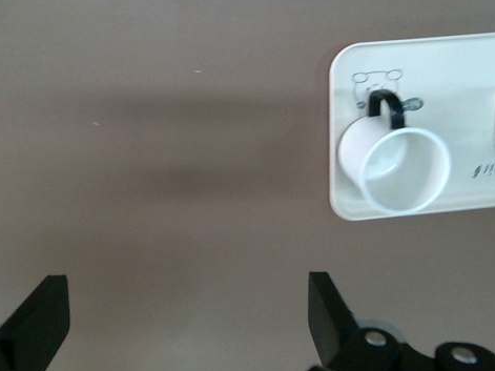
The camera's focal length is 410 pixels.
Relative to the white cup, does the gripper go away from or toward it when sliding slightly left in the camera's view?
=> away from
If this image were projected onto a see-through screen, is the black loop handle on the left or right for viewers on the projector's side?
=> right
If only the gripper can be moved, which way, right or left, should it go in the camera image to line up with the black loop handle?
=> right
